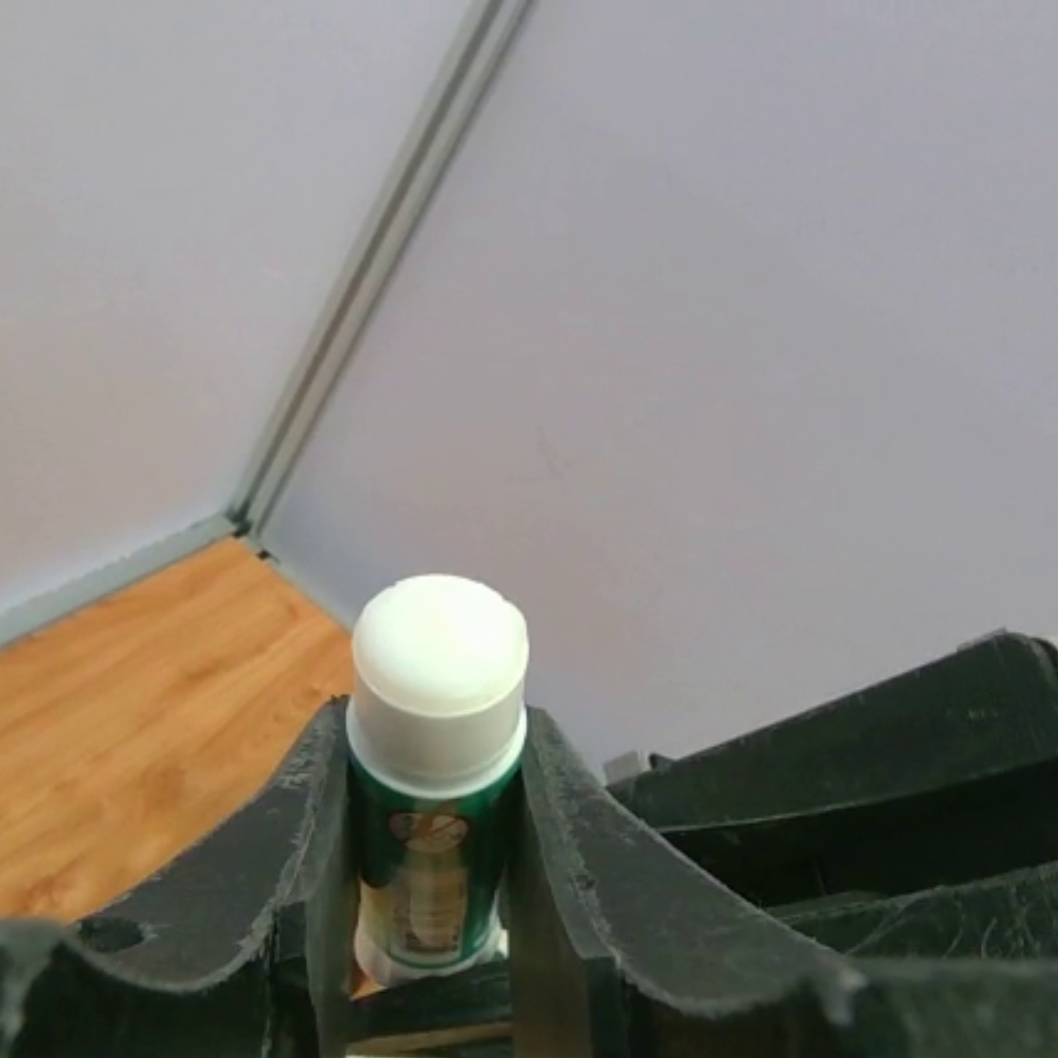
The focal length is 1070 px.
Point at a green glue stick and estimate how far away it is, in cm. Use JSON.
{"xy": [441, 648], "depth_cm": 10.5}
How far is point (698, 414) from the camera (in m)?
0.768
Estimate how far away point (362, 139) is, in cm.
71.8
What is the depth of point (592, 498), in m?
0.827
